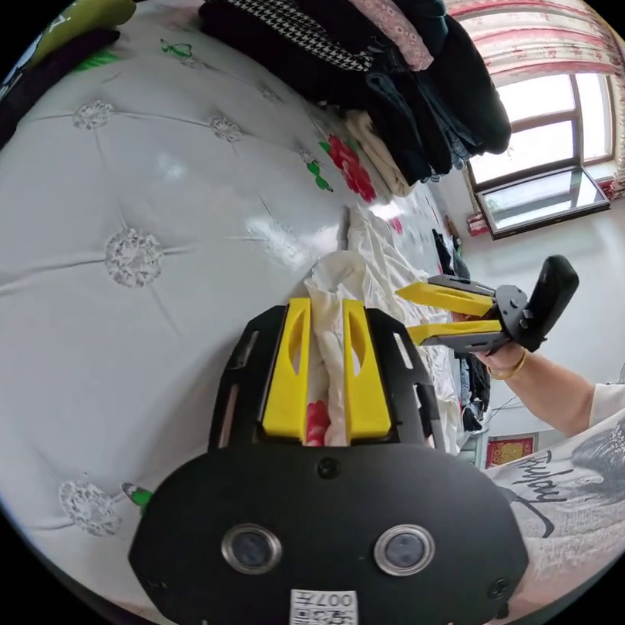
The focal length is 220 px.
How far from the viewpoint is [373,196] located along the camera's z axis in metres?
0.475

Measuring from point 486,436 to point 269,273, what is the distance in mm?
2801

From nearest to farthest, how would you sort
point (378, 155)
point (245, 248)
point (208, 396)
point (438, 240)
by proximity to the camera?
point (208, 396) → point (245, 248) → point (378, 155) → point (438, 240)

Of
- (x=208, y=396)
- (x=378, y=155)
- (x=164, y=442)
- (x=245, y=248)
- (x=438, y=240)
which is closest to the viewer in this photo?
(x=164, y=442)

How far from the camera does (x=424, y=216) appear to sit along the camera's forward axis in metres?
1.024

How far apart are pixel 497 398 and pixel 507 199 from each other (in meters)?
2.575

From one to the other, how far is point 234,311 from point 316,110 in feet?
1.660

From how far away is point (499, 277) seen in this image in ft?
6.833

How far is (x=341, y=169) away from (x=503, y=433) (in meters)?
2.828

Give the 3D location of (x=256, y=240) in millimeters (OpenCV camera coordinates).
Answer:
(-57, -71, 205)

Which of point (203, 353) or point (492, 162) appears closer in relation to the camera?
point (203, 353)

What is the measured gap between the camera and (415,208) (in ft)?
2.905

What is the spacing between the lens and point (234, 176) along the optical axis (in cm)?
19.4

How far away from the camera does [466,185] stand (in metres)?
1.827

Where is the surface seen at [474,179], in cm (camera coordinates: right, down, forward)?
(208.3, -172.0, 197.6)

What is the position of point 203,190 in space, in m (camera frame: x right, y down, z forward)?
(-0.103, -0.109, 0.167)

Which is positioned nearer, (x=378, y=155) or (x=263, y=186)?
(x=263, y=186)

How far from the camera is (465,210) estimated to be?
84.69 inches

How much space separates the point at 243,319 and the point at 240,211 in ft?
0.350

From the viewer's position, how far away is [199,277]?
0.521ft

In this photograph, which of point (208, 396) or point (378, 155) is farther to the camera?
point (378, 155)

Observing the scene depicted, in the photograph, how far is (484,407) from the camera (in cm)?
101.8

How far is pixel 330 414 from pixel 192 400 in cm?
14.2
